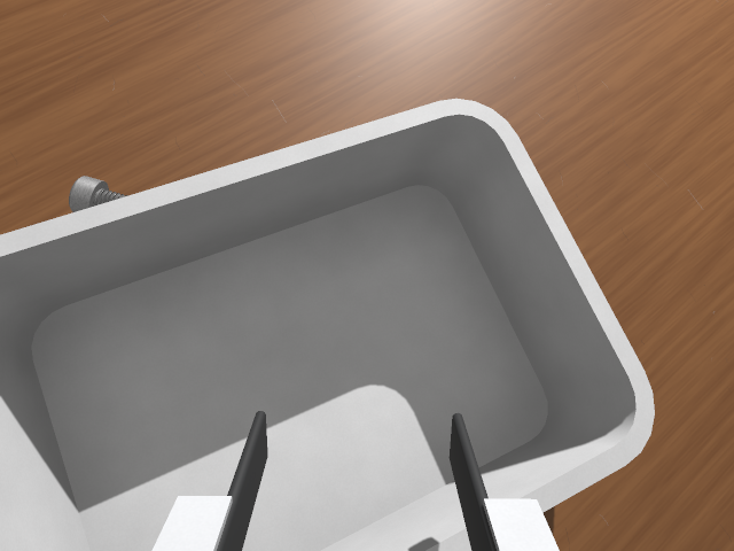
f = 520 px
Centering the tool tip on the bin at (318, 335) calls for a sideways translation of 2.0 centimetres to the left.
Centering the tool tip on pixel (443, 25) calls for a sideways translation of 5.1 centimetres to the right.
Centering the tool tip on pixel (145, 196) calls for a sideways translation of 7.7 centimetres to the left.
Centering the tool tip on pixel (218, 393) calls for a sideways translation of 6.5 centimetres to the left.
